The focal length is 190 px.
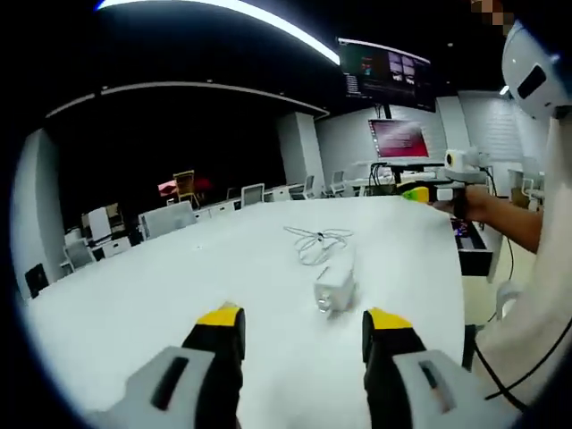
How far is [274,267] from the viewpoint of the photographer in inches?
12.69

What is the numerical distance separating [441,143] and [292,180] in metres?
3.745

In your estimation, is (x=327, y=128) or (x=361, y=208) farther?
(x=327, y=128)

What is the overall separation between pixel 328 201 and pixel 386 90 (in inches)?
25.99

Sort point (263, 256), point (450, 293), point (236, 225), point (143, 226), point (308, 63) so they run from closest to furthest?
point (450, 293), point (263, 256), point (236, 225), point (143, 226), point (308, 63)

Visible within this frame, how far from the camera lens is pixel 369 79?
67.2 cm

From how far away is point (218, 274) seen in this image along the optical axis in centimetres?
32.2

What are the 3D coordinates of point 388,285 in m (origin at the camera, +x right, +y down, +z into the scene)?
(0.109, 0.080, 0.204)

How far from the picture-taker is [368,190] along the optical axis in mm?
2333

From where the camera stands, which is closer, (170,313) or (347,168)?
(170,313)

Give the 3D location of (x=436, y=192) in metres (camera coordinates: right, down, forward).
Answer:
(0.252, -0.051, 0.280)

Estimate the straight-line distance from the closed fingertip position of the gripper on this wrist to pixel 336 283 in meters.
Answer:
0.066

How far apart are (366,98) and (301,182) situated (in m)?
3.518

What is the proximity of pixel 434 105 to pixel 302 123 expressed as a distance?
3660 mm

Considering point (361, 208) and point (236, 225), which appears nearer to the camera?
point (361, 208)

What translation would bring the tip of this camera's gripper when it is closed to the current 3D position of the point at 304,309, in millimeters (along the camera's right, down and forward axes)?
(7, 52, 75)

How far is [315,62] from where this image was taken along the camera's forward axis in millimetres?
2439

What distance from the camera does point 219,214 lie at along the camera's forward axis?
7.943 feet

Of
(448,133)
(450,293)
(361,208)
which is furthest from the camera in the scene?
(448,133)

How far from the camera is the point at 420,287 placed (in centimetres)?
18.0

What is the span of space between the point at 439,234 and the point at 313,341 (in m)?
0.311

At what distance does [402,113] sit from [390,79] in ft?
12.914

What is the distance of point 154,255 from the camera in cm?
52.1

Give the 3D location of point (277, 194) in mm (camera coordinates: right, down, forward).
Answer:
(-371, -424, 3073)

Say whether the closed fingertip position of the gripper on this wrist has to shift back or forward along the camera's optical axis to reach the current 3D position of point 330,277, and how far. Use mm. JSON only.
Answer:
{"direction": "forward", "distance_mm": 64}

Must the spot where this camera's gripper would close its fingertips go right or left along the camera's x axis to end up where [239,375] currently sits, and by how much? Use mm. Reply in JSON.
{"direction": "left", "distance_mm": 25}

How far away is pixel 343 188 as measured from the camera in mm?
4210
